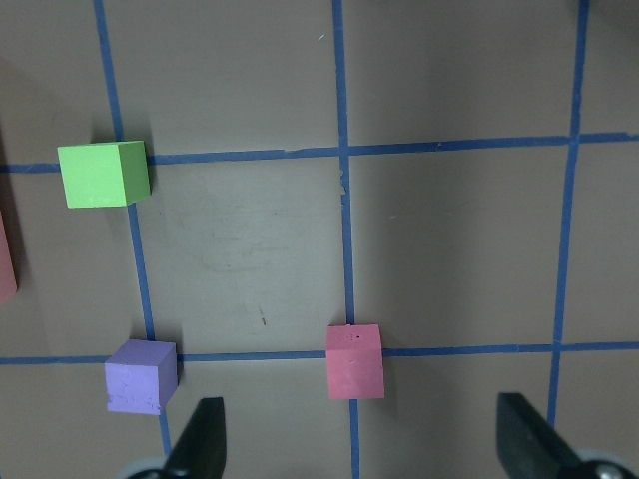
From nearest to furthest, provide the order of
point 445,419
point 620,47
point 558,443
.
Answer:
point 558,443
point 620,47
point 445,419

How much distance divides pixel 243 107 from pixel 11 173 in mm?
277

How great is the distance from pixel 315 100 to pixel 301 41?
0.196 feet

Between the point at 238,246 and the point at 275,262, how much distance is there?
4.6cm

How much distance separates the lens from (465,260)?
52.6cm

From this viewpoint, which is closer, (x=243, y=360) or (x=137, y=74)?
(x=137, y=74)

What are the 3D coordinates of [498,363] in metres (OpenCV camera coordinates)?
(0.211, 0.151, 0.556)

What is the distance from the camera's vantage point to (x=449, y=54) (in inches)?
18.56

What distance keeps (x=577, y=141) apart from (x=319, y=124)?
27.4cm

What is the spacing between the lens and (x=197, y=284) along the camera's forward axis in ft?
1.79

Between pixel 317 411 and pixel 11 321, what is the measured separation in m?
0.40

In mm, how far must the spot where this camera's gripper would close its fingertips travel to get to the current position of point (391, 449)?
487

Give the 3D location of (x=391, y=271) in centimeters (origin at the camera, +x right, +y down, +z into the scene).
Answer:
(7.8, 3.8, 53.2)

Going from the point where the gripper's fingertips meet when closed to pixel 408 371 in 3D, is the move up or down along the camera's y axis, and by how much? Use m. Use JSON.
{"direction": "down", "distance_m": 0.104}

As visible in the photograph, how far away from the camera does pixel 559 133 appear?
1.595 feet

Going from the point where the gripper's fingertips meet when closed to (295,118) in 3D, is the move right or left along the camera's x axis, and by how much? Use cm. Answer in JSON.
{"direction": "left", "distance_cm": 4.3}

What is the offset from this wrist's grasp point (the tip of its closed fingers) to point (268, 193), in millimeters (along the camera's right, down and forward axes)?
(-74, -109, 355)

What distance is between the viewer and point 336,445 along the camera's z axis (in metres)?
0.59

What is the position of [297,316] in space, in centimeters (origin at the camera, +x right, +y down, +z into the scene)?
(-3.2, 9.4, 55.2)

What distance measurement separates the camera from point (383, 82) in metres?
0.48

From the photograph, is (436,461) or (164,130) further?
(436,461)

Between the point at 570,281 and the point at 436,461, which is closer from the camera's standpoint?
the point at 570,281

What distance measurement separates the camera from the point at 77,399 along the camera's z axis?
59.4cm

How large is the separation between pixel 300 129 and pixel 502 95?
214mm

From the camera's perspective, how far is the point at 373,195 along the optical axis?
51.0 centimetres

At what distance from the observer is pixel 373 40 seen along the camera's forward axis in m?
0.47

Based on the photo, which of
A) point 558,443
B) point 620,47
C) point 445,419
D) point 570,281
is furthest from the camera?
point 445,419
